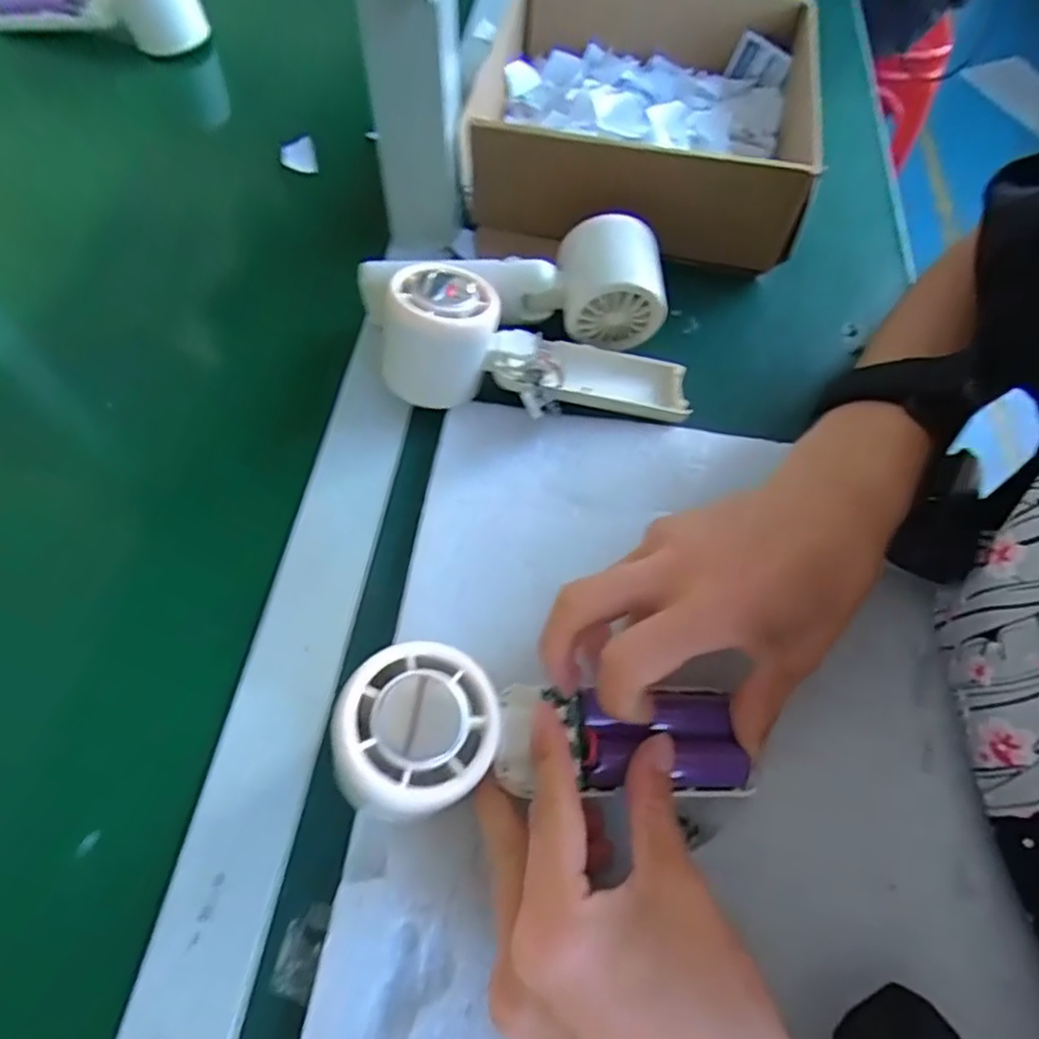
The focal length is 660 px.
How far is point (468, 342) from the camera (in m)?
0.325
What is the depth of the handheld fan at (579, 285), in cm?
37.0
